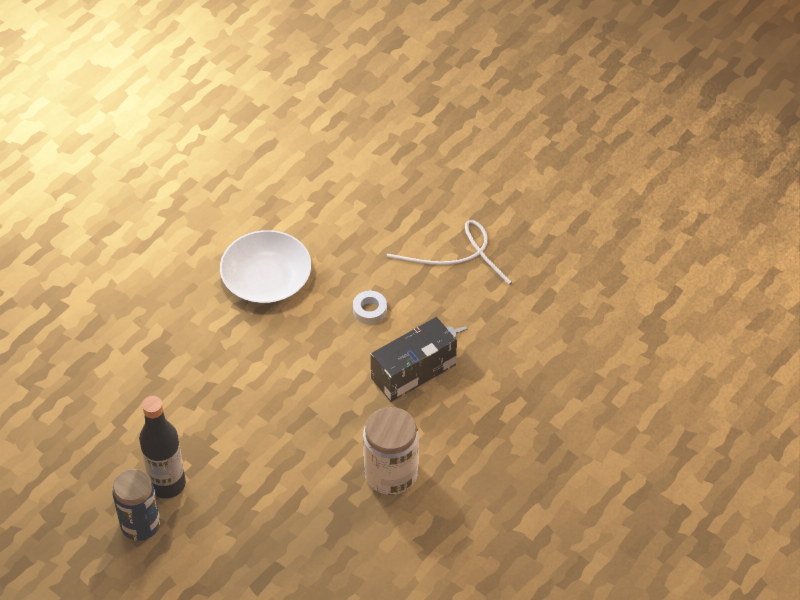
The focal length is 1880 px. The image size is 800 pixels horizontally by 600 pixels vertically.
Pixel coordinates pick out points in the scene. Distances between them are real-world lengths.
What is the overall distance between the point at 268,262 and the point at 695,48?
95.9 centimetres

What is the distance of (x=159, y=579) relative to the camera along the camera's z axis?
2938mm

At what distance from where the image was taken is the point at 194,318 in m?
3.240

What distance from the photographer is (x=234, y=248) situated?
329.9 cm

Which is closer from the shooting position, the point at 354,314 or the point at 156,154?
the point at 354,314

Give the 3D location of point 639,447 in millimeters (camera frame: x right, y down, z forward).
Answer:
(393, 242, 3082)

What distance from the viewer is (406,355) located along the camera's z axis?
3102mm

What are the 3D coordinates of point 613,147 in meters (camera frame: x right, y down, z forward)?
(0.395, -0.282, 3.473)

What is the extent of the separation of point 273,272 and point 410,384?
0.346 meters

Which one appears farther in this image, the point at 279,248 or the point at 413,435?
the point at 279,248

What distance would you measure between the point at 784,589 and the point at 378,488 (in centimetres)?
65.8

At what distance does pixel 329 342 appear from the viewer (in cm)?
320.9

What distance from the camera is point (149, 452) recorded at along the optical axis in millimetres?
2917

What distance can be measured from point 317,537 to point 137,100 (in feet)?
3.310

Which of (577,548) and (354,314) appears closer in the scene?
(577,548)

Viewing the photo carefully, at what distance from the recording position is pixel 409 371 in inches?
122.01

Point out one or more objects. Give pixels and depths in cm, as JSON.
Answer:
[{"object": "bowl", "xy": [265, 266], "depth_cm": 330.2}]

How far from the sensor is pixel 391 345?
10.216 ft
